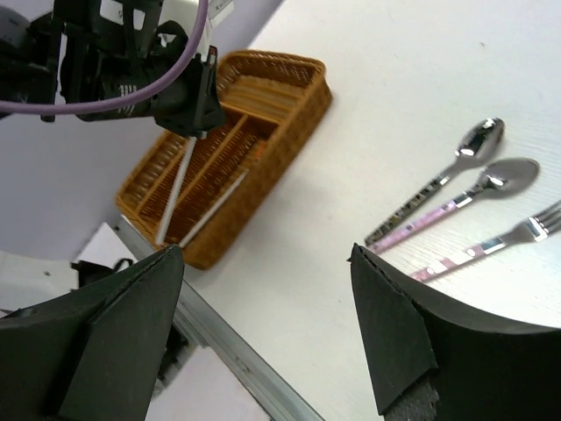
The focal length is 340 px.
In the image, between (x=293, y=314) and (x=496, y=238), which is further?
(x=293, y=314)

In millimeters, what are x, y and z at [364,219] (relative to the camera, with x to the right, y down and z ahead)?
(110, 5, 452)

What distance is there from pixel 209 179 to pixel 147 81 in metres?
0.29

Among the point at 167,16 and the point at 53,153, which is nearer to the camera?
the point at 167,16

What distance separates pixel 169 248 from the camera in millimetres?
136

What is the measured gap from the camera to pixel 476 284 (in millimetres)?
354

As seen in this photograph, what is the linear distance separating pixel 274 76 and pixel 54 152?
448 mm

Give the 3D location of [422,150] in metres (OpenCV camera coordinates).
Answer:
(0.188, -0.087, 0.456)

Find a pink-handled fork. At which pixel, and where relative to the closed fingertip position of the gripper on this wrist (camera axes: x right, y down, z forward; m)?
(504, 239), offset (0.241, 0.008, 0.208)

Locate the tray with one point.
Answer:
(302, 105)

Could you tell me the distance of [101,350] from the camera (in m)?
0.08

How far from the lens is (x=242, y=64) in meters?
0.71

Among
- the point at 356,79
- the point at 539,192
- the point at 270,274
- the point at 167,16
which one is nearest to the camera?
the point at 167,16

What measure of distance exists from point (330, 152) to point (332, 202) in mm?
91

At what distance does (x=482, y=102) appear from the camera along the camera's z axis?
44.3cm

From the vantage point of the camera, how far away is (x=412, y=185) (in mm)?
439

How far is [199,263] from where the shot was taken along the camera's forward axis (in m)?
0.52

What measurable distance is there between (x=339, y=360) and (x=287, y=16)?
735 mm

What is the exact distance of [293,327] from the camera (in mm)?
433
